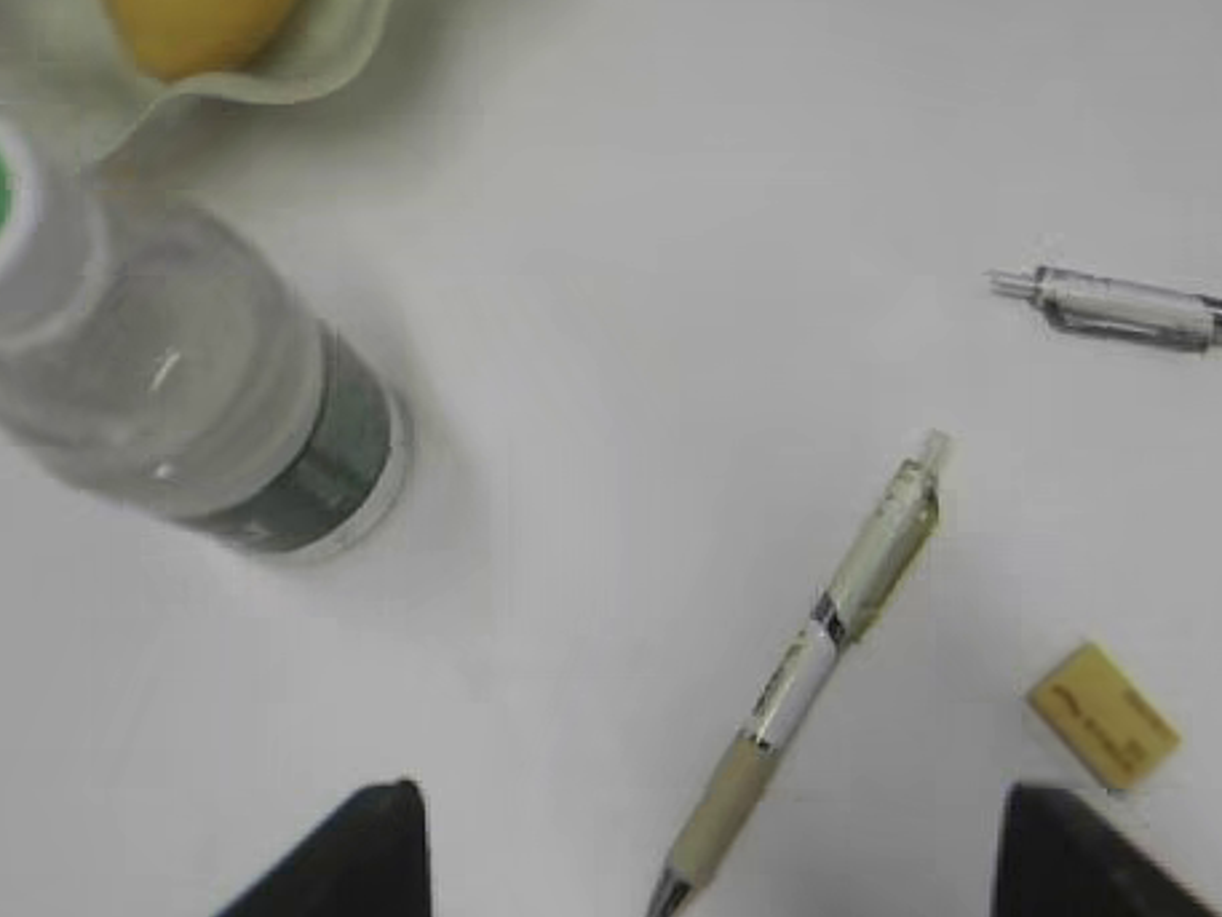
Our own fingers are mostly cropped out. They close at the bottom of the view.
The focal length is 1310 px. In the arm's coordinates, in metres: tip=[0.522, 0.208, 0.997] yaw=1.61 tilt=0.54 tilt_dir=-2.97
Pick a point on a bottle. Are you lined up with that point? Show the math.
Bottle: at (135, 346)
Where the gripper would land: (758, 806)
Error right in the image ≈ -0.112 m
Error up in the image ≈ 0.085 m
Image right, in the arm's axes = (cos(yaw), sin(yaw)) = (cos(1.61), sin(1.61)) = (-0.039, 0.999)
Image up, in the arm's axes = (-sin(yaw), cos(yaw)) = (-0.999, -0.039)
Move = error right · image right + error up · image up = -0.112 · (-0.039, 0.999) + 0.085 · (-0.999, -0.039) = (-0.081, -0.115) m
New position = tip + move = (0.522, 0.208) + (-0.081, -0.115) = (0.441, 0.093) m
Distance to move = √((-0.081)² + (-0.115)²) = 0.141 m
Lined up (within 0.02 m)? 0.141 ≥ 0.02, so no
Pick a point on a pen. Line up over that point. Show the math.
Pen: at (889, 541)
Where the gripper would land: (758, 806)
Error right in the image ≈ 0.034 m
Error up in the image ≈ 0.069 m
Image right, in the arm's axes = (cos(yaw), sin(yaw)) = (cos(1.61), sin(1.61)) = (-0.039, 0.999)
Image up, in the arm's axes = (-sin(yaw), cos(yaw)) = (-0.999, -0.039)
Move = error right · image right + error up · image up = 0.034 · (-0.039, 0.999) + 0.069 · (-0.999, -0.039) = (-0.070, 0.031) m
New position = tip + move = (0.522, 0.208) + (-0.070, 0.031) = (0.452, 0.239) m
Distance to move = √((-0.070)² + 0.031²) = 0.077 m
Lined up before moving (within 0.02 m)? 0.077 ≥ 0.02, so no
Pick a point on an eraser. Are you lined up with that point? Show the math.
Eraser: at (1092, 707)
Where the gripper would land: (758, 806)
Error right in the image ≈ 0.083 m
Error up in the image ≈ 0.026 m
Image right, in the arm's axes = (cos(yaw), sin(yaw)) = (cos(1.61), sin(1.61)) = (-0.039, 0.999)
Image up, in the arm's axes = (-sin(yaw), cos(yaw)) = (-0.999, -0.039)
Move = error right · image right + error up · image up = 0.083 · (-0.039, 0.999) + 0.026 · (-0.999, -0.039) = (-0.029, 0.082) m
New position = tip + move = (0.522, 0.208) + (-0.029, 0.082) = (0.493, 0.290) m
Distance to move = √((-0.029)² + 0.082²) = 0.087 m
Lined up (within 0.02 m)? 0.087 ≥ 0.02, so no
